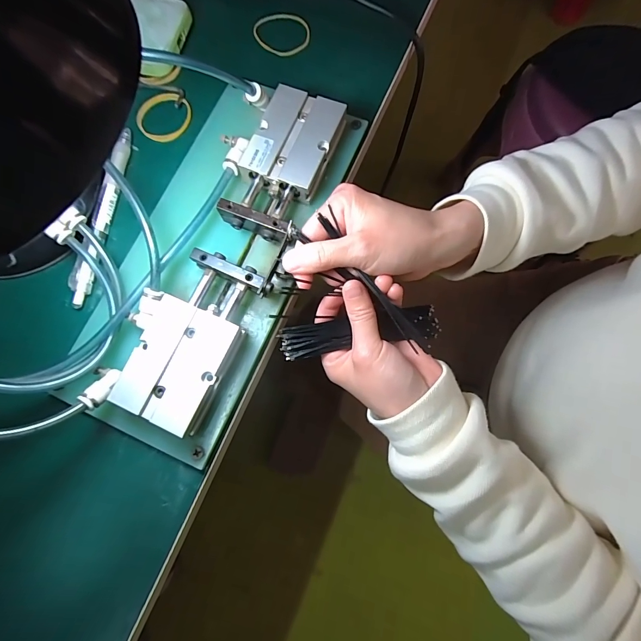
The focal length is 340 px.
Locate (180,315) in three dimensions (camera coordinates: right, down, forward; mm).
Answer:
(-90, -3, 220)

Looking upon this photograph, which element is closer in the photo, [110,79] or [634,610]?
[110,79]

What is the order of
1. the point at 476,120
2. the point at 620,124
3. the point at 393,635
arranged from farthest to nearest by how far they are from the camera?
the point at 476,120 → the point at 393,635 → the point at 620,124

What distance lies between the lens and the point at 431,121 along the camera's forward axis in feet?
4.466

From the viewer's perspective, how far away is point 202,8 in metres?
0.313

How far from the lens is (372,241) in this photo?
8.37 inches

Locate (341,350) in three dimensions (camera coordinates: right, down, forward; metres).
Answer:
(0.016, 0.023, 0.256)

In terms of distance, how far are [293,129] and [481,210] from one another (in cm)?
14.5

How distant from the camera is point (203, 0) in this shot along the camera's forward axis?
0.314 metres

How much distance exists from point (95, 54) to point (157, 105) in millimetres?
219

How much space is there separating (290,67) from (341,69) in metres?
0.045

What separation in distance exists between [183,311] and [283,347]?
72 mm

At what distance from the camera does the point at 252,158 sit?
24.0 centimetres

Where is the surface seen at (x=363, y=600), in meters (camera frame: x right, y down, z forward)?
(0.147, 0.961, 1.180)

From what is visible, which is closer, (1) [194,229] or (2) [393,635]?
(1) [194,229]

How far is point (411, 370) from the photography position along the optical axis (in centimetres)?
22.7

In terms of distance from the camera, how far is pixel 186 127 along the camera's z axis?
0.282 metres

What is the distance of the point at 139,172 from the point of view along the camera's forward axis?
27.6cm

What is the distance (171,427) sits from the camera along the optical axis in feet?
0.669

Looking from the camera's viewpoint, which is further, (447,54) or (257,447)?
(447,54)

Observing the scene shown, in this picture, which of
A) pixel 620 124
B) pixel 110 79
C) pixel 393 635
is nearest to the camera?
pixel 110 79

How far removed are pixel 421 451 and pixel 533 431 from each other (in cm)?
13.4

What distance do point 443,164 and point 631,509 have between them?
3.384 ft
